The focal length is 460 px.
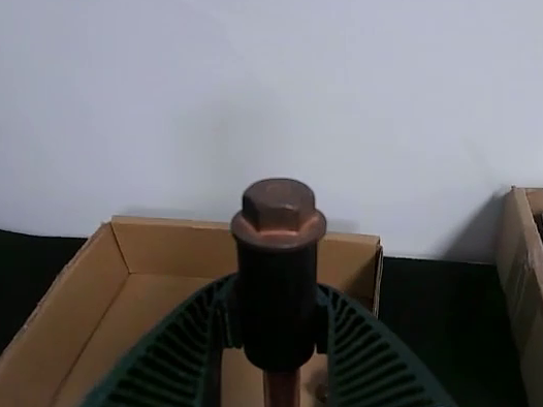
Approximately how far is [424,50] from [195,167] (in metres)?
0.142

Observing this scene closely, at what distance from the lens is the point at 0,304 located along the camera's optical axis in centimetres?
28.9

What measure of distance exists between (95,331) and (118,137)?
10.8cm

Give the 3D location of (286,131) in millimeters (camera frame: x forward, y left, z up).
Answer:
(252, -8, 39)

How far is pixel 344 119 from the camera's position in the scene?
0.788ft

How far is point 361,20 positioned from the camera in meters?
0.210

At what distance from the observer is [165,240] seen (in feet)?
0.876

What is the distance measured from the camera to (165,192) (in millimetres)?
294

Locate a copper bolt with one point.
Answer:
(279,217)

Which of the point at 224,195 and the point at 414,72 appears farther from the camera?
the point at 224,195

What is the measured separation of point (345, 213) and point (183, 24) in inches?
5.25

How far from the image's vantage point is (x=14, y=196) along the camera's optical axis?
0.323m

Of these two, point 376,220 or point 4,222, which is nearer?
point 376,220

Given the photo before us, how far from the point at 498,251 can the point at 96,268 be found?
0.732 ft

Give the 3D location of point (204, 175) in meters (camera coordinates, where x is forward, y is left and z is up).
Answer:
(0.281, 0.039, 0.017)

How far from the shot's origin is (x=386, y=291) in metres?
0.261

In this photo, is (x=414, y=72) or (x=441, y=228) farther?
(x=441, y=228)

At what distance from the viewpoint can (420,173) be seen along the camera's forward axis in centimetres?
24.9

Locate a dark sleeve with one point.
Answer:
(277, 316)
